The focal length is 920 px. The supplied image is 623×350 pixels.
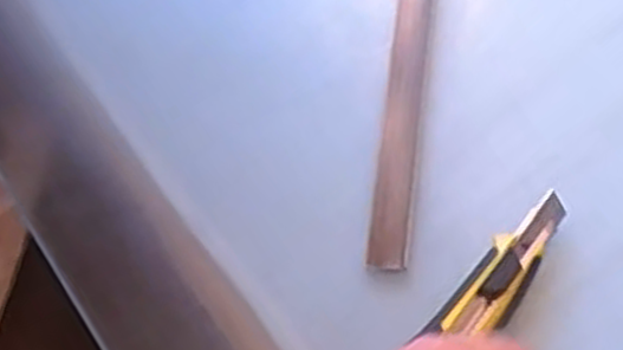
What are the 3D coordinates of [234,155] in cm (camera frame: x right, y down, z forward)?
(-6.0, -1.6, 72.9)

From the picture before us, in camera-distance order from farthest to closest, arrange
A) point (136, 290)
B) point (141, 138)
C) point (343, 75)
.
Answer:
point (141, 138)
point (343, 75)
point (136, 290)

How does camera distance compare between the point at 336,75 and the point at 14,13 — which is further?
the point at 14,13

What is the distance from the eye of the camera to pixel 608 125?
648 mm

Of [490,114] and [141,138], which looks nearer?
[490,114]

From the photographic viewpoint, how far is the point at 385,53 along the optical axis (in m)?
0.685

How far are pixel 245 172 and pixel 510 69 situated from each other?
0.217m

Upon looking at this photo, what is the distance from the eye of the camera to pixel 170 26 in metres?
0.789

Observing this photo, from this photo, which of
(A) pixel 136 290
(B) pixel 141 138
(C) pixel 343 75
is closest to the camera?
(A) pixel 136 290

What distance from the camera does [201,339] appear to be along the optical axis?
1.988ft

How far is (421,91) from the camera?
0.664 m

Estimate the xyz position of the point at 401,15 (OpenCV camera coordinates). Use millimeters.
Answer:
(68, -121, 691)

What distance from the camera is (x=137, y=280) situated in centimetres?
60.1

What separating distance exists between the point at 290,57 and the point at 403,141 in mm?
139

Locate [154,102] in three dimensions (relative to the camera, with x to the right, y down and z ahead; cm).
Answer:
(-13.3, -6.2, 78.2)

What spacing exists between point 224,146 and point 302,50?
0.099m

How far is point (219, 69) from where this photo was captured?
764 mm

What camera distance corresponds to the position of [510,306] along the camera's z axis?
578 millimetres

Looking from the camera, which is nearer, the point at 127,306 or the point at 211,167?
the point at 127,306

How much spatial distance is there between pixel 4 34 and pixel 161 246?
0.322 metres

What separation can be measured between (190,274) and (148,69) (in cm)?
25.6

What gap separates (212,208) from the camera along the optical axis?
71.8cm

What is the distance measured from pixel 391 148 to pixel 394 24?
10.5 cm
